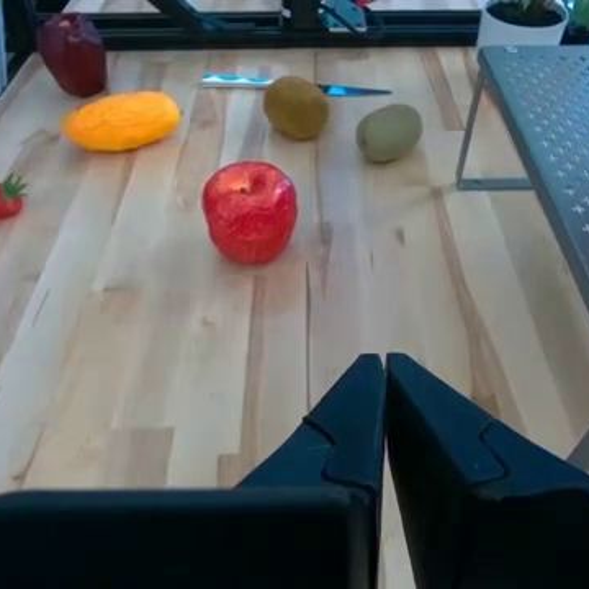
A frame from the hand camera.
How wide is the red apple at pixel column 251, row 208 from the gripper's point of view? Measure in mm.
Measured across, the red apple at pixel column 251, row 208 comes to 70 mm.
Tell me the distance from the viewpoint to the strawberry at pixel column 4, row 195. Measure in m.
The estimated depth of the strawberry at pixel column 4, row 195 from the camera is 0.478 m.
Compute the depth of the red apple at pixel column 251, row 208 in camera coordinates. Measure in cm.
From the viewpoint of this photo, the red apple at pixel column 251, row 208 is 39.8 cm away.
